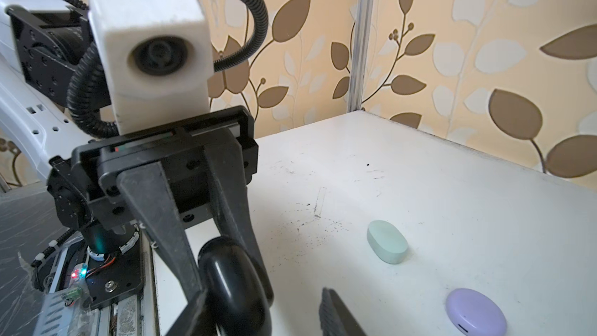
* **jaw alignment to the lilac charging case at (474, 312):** right 21.9 centimetres and down 15.1 centimetres
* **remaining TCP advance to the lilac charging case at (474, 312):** 9.5 centimetres
